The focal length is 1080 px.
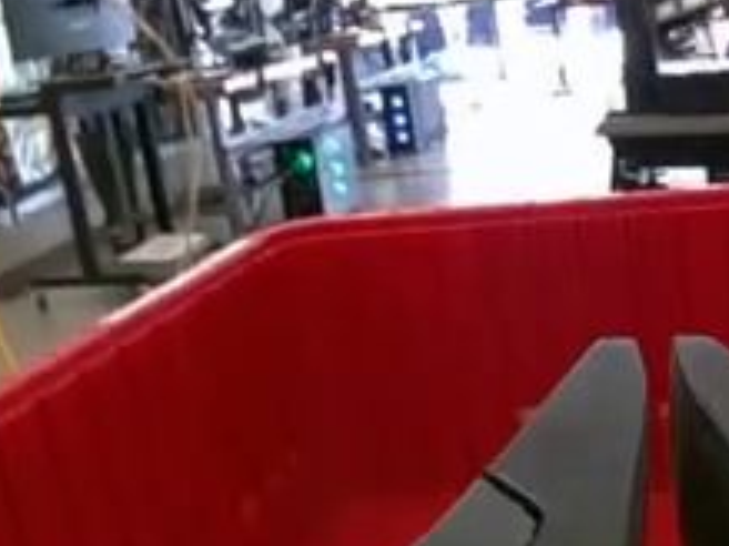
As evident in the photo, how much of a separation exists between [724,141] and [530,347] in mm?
632

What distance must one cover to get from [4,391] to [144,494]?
0.097 m

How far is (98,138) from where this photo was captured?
4.367 meters

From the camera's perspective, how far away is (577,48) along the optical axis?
5.198m

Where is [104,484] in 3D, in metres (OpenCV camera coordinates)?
(-0.116, 0.096, 0.532)

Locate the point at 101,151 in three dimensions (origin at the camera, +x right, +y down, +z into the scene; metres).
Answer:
(-0.998, -0.482, 4.390)

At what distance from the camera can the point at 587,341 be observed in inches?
25.91

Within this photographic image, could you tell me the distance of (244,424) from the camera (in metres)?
0.643

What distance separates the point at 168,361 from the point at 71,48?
3.767 m

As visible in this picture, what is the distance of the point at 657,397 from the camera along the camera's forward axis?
0.653 meters

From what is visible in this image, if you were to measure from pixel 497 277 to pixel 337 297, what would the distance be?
0.105 m

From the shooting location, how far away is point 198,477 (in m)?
0.598

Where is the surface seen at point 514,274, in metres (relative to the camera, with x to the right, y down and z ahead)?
(0.094, 0.001, 0.662)

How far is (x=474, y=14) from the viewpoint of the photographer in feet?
17.540

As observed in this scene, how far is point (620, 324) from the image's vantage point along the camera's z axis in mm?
649

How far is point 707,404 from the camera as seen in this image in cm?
8.5
